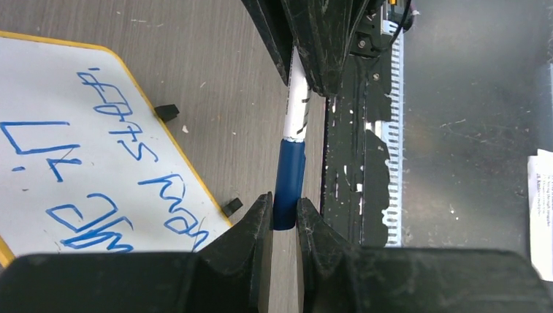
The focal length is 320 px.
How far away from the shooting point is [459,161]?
511 mm

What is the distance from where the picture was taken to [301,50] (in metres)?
0.117

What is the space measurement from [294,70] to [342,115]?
0.356 m

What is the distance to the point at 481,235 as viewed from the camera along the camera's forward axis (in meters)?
0.500

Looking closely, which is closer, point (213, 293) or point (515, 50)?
point (213, 293)

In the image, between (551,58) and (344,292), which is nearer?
(344,292)

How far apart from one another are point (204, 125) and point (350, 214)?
23.8cm

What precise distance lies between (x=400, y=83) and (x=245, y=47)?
0.833 ft

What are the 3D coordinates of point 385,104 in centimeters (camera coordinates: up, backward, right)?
(8.1, -49.1, 17.1)

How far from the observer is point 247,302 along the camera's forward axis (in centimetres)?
6.2

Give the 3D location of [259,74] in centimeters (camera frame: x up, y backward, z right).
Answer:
(11.5, -44.9, -2.3)

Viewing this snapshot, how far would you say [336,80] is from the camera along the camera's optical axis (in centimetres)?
13.3

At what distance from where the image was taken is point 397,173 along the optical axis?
47.8cm

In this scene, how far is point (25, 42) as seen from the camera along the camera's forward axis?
0.283 metres

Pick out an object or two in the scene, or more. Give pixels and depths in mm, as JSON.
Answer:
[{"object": "blue cap", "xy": [289, 178], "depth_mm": 139}]

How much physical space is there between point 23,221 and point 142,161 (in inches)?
4.96

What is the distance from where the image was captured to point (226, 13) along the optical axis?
17.69 inches

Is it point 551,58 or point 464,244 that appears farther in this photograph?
point 551,58
